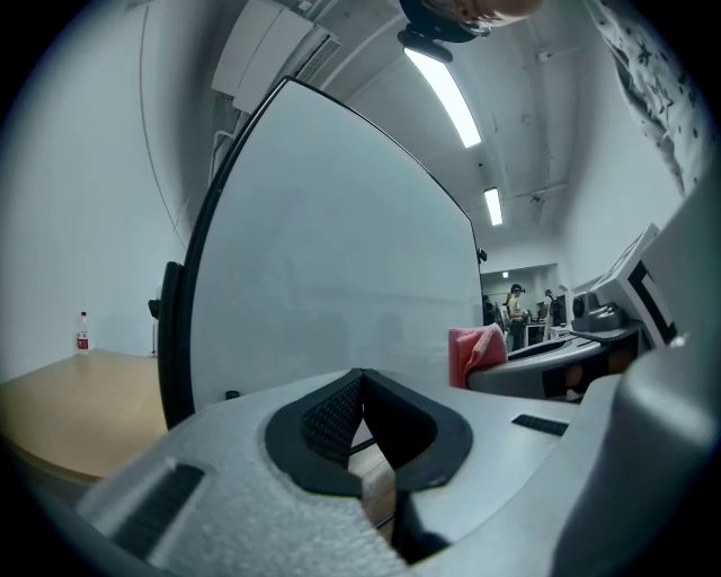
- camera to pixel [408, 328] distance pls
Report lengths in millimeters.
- Maybe 397 millimeters.
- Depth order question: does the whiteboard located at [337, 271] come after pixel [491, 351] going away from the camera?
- yep
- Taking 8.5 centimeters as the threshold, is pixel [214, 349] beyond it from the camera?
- yep
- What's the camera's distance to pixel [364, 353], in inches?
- Pixel [364, 353] sits about 12.1 inches away.
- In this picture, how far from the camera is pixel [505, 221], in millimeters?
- Estimated at 3108 millimeters.
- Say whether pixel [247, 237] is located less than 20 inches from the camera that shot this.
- yep
